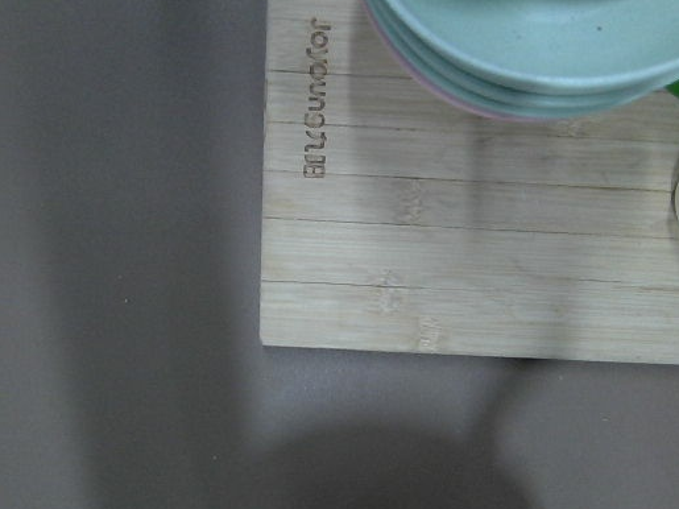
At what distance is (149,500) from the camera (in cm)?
33.4

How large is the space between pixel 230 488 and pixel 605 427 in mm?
207

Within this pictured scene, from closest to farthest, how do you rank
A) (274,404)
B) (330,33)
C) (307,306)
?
(330,33) → (307,306) → (274,404)

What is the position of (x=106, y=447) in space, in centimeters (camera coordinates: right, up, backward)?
(-12.7, -10.5, -32.8)

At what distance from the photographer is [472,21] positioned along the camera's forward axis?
0.223 metres

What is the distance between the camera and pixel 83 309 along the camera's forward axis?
0.314 meters

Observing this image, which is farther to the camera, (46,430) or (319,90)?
(46,430)

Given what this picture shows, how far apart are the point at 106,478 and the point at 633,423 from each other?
0.945 feet

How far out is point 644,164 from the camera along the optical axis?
0.954ft

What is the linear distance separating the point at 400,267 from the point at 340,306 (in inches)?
1.39

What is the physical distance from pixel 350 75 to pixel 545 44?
0.093 metres

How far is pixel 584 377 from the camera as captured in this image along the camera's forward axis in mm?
321

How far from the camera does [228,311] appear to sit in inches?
12.38

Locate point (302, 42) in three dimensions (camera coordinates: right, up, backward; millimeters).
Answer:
(-17, 96, -280)

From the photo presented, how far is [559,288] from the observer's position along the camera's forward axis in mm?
301

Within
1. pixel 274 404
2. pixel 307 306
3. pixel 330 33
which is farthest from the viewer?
pixel 274 404

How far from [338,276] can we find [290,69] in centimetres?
10.0

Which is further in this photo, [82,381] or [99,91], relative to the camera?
[82,381]

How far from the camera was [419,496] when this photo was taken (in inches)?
13.12

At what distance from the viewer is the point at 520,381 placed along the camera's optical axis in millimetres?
322

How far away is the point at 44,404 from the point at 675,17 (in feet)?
1.097

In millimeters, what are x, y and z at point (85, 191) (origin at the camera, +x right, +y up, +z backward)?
(-126, 31, -303)
